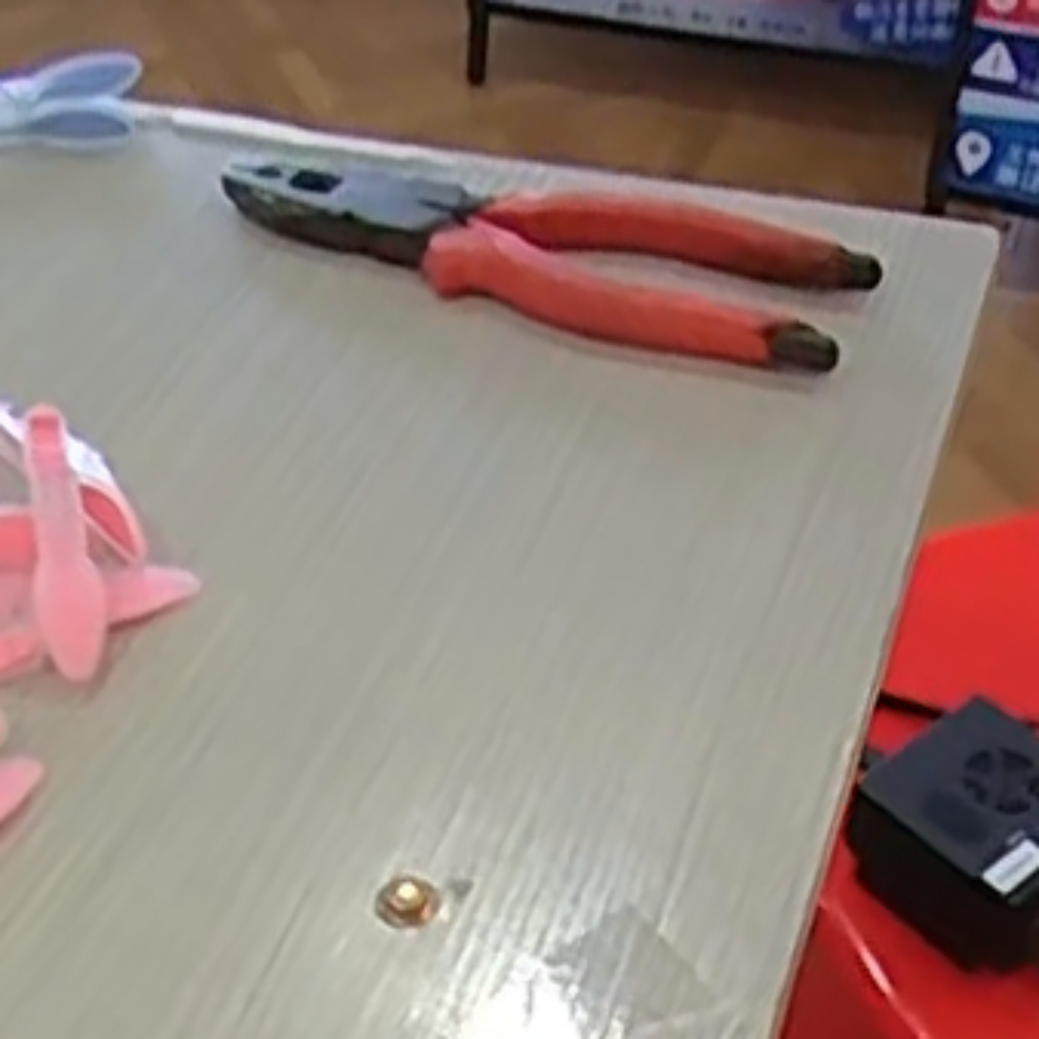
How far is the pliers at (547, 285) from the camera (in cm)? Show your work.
Edges: (230, 163), (864, 289)
Physical size parallel to the image plane ~ 17.8 cm
Apparent size = sqrt((864 - 230)**2 + (289 - 163)**2) = 646 px
Focal length ~ 1820 px
Distance = focal length * physical size / apparent size = 1820 * 17.8 / 646 = 50.1 cm
